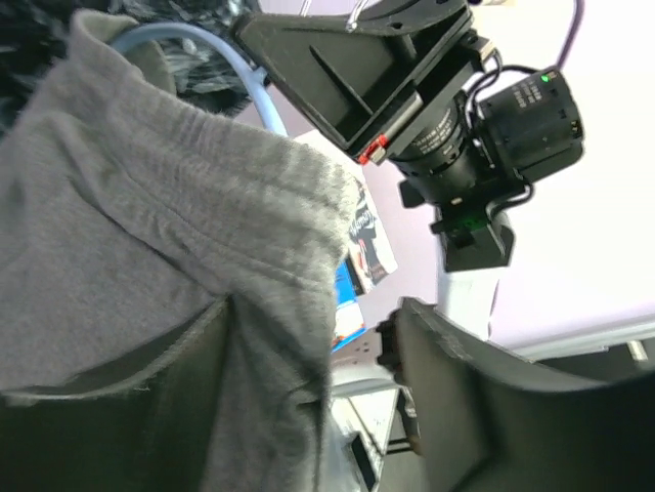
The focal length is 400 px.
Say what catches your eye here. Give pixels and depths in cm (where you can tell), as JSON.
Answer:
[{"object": "light-blue hanger", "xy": [260, 96]}, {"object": "grey cloth", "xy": [155, 215], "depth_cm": 13.7}]

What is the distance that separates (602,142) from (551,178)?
0.299 ft

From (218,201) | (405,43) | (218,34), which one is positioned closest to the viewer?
(218,201)

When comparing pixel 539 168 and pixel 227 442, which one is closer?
pixel 227 442

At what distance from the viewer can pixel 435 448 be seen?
0.102m

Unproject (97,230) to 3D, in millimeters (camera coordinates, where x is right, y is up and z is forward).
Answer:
(-84, 7, 144)

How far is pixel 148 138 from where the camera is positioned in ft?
0.445

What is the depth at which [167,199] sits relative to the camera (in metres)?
0.136

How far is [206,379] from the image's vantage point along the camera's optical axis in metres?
0.110

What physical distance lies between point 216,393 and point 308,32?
0.164 metres

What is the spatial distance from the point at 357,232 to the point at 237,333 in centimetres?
39.6

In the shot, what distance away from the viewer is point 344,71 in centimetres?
20.8

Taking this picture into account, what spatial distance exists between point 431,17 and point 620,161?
620 mm

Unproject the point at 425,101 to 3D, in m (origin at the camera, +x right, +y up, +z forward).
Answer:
(0.055, 0.083, 0.226)

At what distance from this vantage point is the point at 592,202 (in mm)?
690

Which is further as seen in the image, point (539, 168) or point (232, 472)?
point (539, 168)

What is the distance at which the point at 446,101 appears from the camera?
22.9 cm

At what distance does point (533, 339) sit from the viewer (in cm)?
81.2
